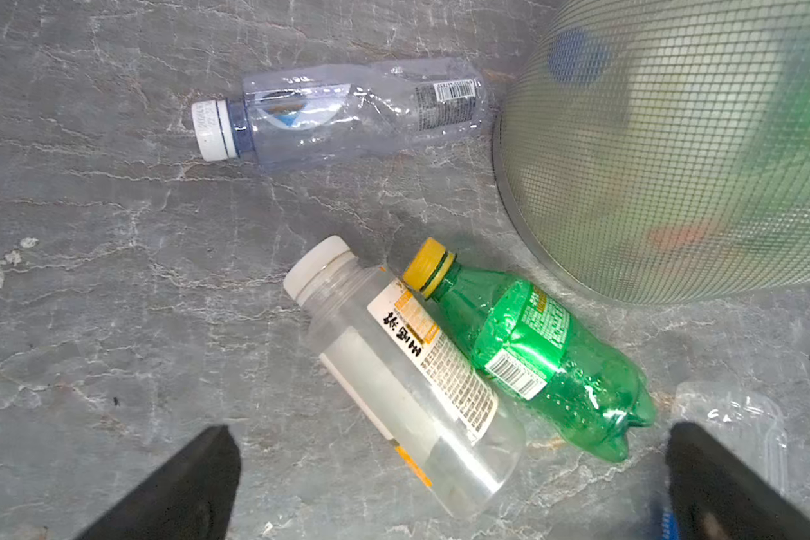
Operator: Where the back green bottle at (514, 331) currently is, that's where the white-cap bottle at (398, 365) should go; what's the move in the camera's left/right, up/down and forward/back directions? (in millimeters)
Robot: 61 to the right, 10 up, 23 forward
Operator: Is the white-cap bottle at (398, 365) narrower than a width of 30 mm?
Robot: No.
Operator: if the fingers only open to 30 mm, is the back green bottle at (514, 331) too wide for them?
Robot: Yes.
